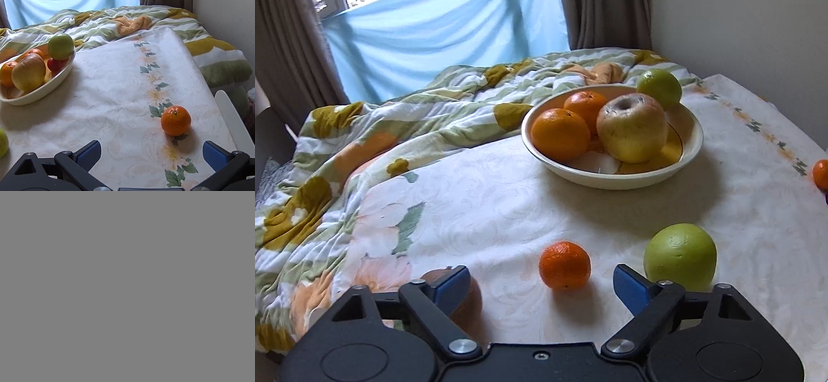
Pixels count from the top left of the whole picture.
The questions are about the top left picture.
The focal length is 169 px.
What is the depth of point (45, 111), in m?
0.234
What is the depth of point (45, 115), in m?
0.228
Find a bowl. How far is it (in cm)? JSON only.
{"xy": [42, 92], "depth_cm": 23.2}
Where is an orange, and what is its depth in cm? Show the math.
Position in the image: (176, 120)
Endpoints: (170, 106), (181, 135)
Size in pixels = √((181 - 170)² + (135 - 106)²) = 31 px
Real size ≈ 3.7 cm
Depth = focal length × real size / size in pixels = 169 × 3.7 / 31 = 20.2 cm
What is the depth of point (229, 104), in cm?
19.4
